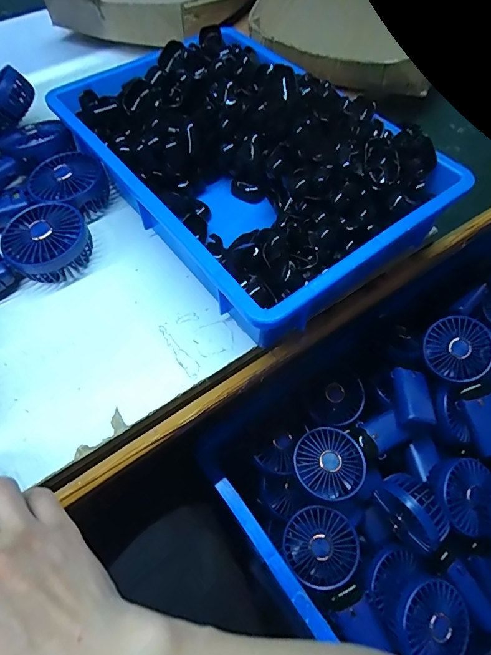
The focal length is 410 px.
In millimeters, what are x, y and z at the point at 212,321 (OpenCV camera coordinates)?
(-34, -6, 419)

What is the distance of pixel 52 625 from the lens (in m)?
0.20

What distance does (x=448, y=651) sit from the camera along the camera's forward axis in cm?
42.9

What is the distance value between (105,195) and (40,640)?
440mm

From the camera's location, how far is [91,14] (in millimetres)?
684

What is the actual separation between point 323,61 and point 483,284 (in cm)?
42.7

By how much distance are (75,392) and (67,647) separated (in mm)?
220

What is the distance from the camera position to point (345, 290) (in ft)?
1.42

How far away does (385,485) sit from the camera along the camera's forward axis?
1.634 ft

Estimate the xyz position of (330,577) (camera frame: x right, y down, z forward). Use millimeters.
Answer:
(99, 290, 473)

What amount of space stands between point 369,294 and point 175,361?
9.09 inches

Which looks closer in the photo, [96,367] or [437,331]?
[96,367]

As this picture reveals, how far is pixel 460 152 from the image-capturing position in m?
0.60

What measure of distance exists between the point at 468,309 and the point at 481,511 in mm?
295

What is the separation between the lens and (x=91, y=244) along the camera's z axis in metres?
0.46

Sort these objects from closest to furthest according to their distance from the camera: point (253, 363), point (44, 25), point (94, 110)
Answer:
1. point (253, 363)
2. point (94, 110)
3. point (44, 25)

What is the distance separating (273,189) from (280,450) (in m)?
0.33

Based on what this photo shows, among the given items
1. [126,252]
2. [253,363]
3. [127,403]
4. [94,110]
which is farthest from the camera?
[94,110]

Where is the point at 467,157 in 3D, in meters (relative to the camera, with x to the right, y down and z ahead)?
(0.321, -0.246, 0.590)

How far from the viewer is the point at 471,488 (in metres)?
0.49

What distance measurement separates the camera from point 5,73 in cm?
51.8

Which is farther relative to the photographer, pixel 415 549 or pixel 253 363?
pixel 415 549

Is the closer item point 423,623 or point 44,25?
point 423,623
